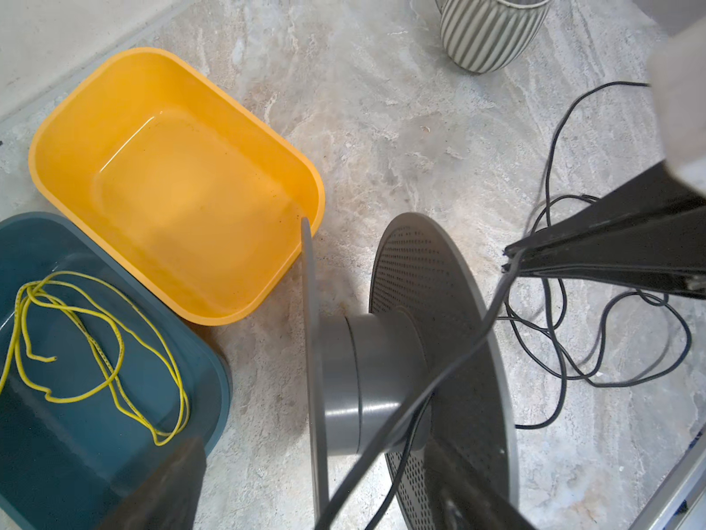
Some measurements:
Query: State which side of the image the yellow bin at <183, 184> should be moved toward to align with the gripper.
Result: right
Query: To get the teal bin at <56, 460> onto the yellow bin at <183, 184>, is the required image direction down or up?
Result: up
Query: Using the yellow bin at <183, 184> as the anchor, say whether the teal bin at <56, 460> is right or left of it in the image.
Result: left
